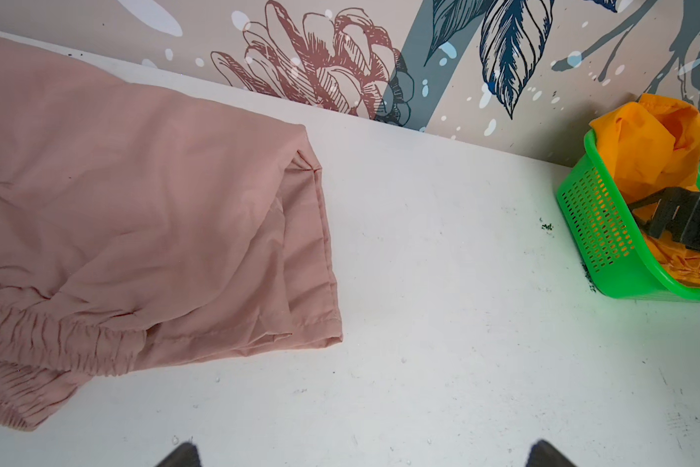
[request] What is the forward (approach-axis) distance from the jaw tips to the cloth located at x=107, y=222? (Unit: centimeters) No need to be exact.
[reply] about 17 cm
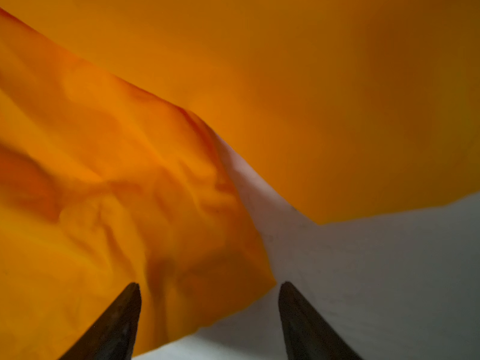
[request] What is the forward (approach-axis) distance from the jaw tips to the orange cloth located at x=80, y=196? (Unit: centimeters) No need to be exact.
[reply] about 3 cm
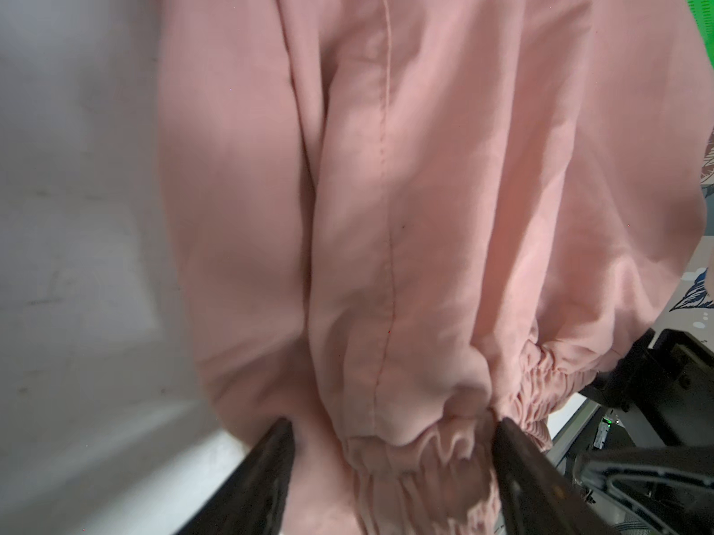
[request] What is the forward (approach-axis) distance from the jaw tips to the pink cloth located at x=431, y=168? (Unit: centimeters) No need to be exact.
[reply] about 3 cm
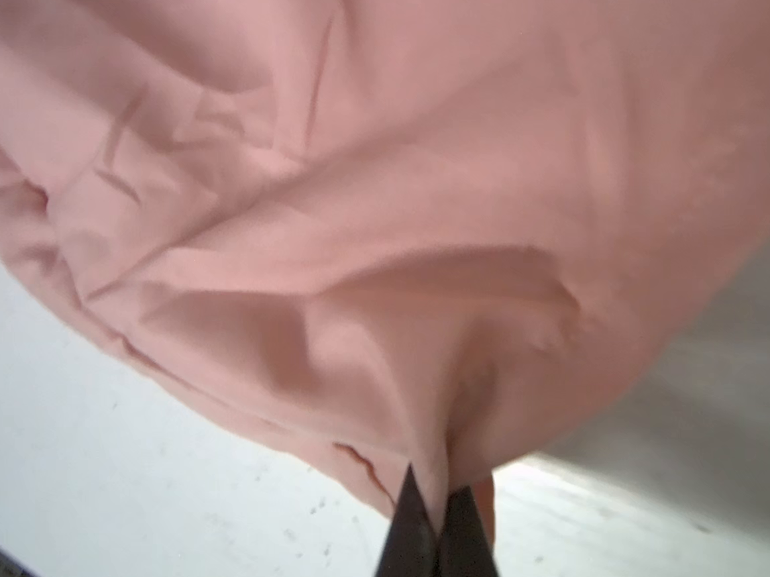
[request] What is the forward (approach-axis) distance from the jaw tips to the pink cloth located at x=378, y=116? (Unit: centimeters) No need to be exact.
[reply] about 7 cm
